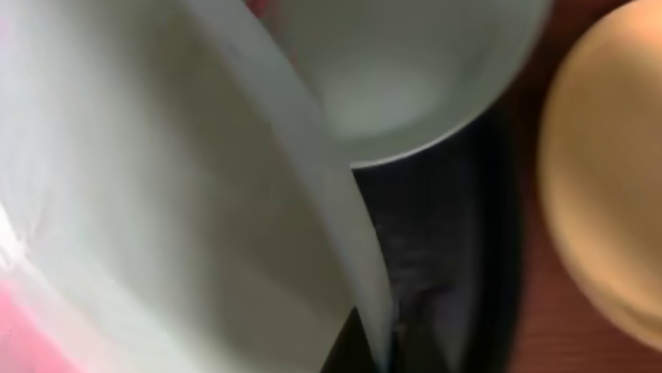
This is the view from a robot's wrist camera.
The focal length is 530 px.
Who's farther from the camera here, point (633, 241) or point (20, 372)? -> point (633, 241)
Who's farther from the camera here, point (517, 331) or point (383, 319)? -> point (517, 331)
Who's farther from the camera here, point (167, 188) or point (509, 310)? -> point (509, 310)
